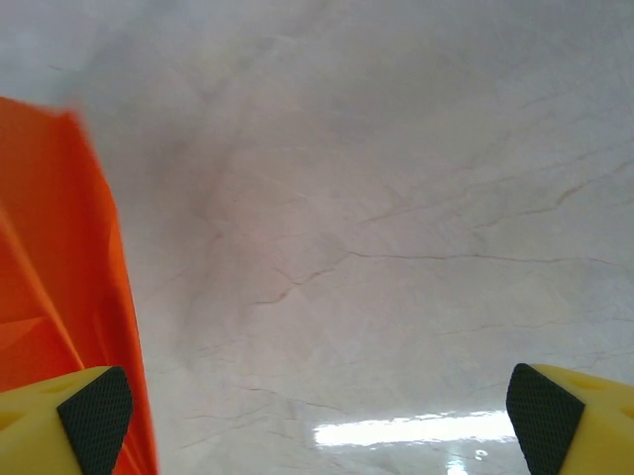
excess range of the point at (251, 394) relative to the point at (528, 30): 7.4 centimeters
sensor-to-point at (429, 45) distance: 17.0 centimeters
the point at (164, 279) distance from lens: 25.3 centimeters
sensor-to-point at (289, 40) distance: 20.1 centimeters
